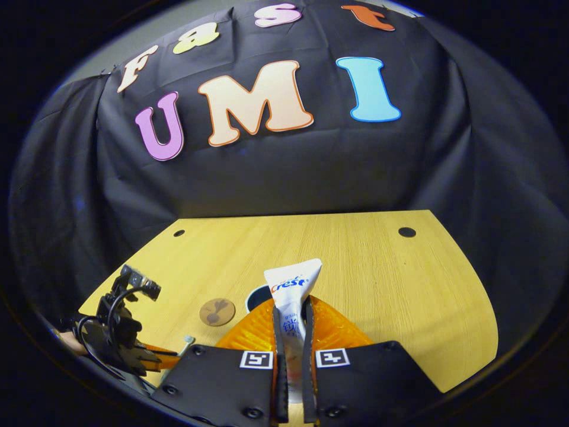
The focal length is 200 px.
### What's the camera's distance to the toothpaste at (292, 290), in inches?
The depth is 5.0 inches.

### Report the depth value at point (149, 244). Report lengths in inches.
Approximately 25.3 inches.

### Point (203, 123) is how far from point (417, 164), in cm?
Somewhere around 79.3 centimeters.

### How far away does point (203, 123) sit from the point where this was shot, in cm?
Roughly 57.7 centimeters from the viewpoint.

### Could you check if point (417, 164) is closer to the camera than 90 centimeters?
Yes.

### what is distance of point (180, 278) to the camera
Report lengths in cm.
43.8 centimeters from the camera.

